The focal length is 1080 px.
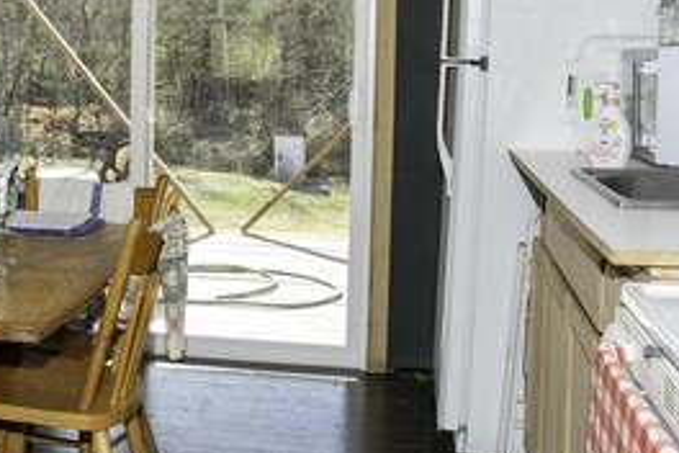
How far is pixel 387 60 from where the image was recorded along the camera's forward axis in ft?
13.6

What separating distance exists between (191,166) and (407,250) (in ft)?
3.11

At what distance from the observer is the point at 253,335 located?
4.41 meters

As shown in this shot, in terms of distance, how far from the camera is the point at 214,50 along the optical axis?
4342mm

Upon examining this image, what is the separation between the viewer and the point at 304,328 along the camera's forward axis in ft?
14.7

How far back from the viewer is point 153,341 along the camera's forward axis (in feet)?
14.4

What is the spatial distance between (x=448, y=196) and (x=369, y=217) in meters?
0.69

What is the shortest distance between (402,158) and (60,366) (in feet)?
6.17

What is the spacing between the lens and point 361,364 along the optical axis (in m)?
4.32

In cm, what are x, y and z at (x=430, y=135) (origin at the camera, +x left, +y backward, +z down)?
(-34, -421, -35)

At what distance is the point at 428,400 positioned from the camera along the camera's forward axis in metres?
4.03

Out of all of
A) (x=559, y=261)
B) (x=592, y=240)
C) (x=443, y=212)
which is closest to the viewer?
(x=592, y=240)

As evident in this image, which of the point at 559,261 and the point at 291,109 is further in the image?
the point at 291,109

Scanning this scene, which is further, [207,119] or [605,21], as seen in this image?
[207,119]

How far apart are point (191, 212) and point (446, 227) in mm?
1322

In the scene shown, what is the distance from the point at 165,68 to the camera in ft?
14.2

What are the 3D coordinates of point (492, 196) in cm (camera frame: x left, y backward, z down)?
(-46, -337, -9)

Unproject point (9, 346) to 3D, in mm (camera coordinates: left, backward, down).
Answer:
(878, -2842, 320)

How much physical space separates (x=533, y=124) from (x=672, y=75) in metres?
0.60

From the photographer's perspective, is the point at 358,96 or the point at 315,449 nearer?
the point at 315,449

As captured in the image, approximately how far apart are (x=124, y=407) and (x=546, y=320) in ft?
3.63

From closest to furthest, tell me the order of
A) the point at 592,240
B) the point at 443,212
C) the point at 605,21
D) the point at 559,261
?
the point at 592,240
the point at 559,261
the point at 605,21
the point at 443,212

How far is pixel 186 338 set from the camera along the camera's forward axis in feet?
14.3
